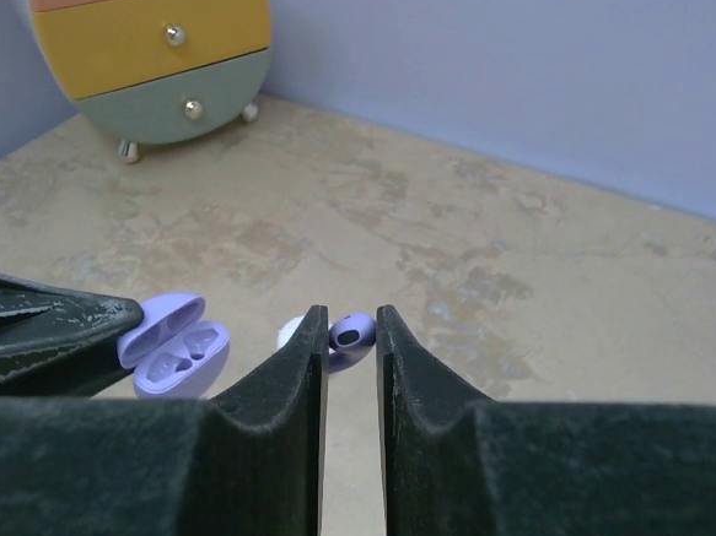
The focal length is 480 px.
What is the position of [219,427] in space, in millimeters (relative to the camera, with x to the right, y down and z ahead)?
(-12, 14, 42)

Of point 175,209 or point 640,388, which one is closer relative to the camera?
point 640,388

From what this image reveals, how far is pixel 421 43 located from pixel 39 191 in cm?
45.7

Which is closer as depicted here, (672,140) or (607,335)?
(607,335)

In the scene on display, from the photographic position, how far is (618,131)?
51.7 cm

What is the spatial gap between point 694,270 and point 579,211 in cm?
12.0

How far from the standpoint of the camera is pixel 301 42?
62.2 centimetres

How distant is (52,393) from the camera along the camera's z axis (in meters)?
0.201

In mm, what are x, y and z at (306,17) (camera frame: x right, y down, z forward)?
(-64, -312, 595)

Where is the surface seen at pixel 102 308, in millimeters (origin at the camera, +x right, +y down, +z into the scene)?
(-110, 17, 205)

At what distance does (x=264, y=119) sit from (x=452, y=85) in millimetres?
240

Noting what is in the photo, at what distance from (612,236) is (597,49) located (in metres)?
0.187

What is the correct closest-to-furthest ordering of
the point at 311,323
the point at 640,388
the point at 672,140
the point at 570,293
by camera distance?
the point at 311,323 < the point at 640,388 < the point at 570,293 < the point at 672,140

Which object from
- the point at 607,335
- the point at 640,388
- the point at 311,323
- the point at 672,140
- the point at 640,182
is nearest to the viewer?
the point at 311,323

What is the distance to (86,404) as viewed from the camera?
0.116ft

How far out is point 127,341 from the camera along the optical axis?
8.06 inches

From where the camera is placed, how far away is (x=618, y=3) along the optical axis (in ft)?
1.450

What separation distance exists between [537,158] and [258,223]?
33.7cm

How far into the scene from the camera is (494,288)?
438mm

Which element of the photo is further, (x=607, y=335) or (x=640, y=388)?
(x=607, y=335)

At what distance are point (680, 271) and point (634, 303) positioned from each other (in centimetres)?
7.2

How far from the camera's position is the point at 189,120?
54.0 centimetres

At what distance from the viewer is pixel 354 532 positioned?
303 mm
